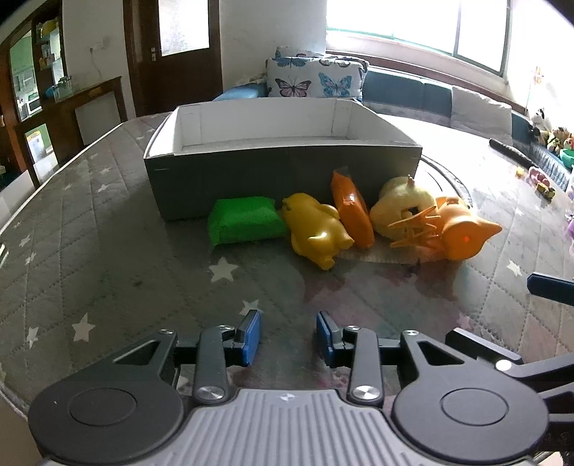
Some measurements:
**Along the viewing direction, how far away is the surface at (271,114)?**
Around 36.8 centimetres

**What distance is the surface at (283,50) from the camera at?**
Around 139.5 centimetres

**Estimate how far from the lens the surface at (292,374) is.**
Around 14.9 centimetres

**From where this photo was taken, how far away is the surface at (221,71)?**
Around 168.1 centimetres

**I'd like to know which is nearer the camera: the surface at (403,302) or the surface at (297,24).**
The surface at (403,302)

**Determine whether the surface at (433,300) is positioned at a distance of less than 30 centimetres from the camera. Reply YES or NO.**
YES

